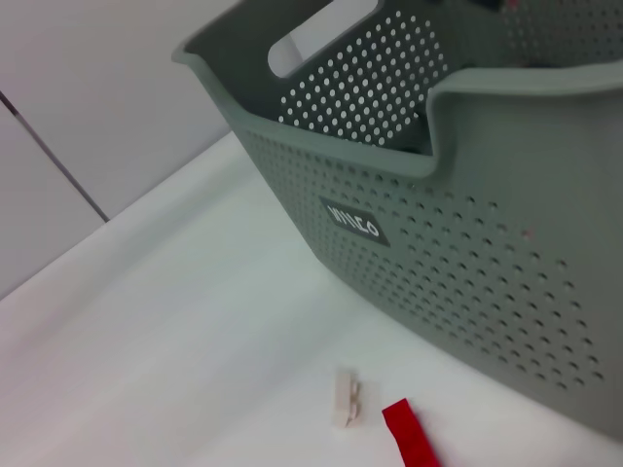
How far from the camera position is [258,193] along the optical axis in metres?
0.627

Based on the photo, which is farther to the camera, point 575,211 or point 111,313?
point 111,313

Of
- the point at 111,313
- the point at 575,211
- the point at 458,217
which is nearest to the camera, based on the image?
the point at 575,211

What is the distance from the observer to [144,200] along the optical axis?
0.770 metres

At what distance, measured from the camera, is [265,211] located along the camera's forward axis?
588 mm

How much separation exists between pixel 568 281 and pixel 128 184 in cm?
66.7

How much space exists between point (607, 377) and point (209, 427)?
0.854 feet

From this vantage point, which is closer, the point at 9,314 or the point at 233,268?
the point at 233,268

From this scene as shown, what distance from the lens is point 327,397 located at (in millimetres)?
365

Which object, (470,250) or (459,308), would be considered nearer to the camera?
(470,250)

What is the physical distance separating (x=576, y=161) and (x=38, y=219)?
703 mm

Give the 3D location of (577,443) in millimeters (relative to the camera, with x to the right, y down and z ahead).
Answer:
(118, 94, 271)

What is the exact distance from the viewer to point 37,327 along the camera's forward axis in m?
0.633

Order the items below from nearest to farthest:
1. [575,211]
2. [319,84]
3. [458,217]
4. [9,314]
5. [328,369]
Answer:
1. [575,211]
2. [458,217]
3. [328,369]
4. [319,84]
5. [9,314]

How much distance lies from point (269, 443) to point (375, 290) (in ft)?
0.371

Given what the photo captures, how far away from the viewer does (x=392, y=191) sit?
0.250 meters

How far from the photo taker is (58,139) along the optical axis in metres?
0.712

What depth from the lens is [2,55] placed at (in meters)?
0.656

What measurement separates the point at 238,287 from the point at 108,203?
34.0cm

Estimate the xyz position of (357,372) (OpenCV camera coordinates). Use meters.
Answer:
(0.025, 0.085, 0.368)

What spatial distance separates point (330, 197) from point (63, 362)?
0.364 metres

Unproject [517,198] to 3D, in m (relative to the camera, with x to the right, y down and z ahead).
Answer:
(0.063, -0.012, 0.188)

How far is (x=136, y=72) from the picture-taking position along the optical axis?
2.410 ft
